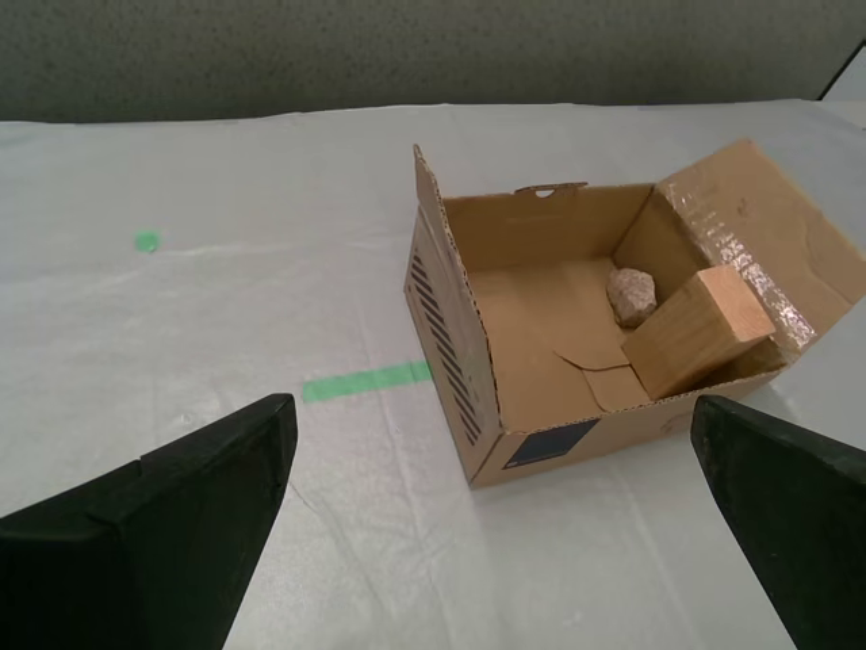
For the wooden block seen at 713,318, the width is 6.3 cm.
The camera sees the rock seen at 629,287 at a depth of 50.5 cm.
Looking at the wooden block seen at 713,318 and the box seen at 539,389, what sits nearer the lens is the wooden block.
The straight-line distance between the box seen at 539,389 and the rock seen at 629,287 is 13.7 cm.
